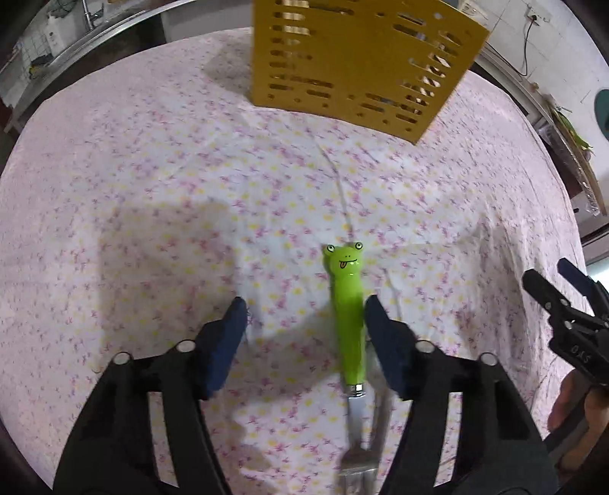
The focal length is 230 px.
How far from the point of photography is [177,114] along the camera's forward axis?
6.18 inches

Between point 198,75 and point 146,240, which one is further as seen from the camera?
point 198,75

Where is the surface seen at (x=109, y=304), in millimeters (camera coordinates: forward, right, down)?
(108, -124, 39)

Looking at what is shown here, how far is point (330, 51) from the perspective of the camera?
119 millimetres

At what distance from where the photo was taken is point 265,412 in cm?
10.5

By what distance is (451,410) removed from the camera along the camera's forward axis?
113 mm

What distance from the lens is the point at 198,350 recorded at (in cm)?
7.2

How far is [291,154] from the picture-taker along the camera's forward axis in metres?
0.157

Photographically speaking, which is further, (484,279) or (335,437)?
(484,279)

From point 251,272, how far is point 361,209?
0.081m

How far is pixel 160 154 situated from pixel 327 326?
167mm

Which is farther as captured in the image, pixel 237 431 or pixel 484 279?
pixel 484 279

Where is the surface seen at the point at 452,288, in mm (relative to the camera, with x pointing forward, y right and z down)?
(142, 106, 32)

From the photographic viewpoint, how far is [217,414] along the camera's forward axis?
100mm

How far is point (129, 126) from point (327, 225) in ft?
0.638

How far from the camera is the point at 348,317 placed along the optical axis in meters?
0.120

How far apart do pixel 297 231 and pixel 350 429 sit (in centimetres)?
12.7

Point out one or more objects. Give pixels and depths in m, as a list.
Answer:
- green frog-handled fork [348, 316]: 0.120 m
- pink flower-printed tablecloth [160, 183]: 0.136 m
